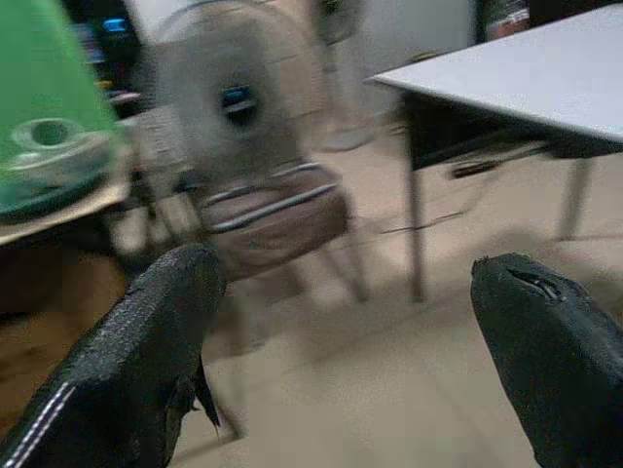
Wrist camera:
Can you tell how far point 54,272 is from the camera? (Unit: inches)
Depth: 31.6 inches.

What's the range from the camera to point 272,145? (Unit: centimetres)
Looks like 98.8 centimetres.

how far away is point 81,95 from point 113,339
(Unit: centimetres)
I'd say 88.8 centimetres.

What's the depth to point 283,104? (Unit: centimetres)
About 92.1 centimetres from the camera.

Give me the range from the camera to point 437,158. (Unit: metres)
About 0.873 metres.

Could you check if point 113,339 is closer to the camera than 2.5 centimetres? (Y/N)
N

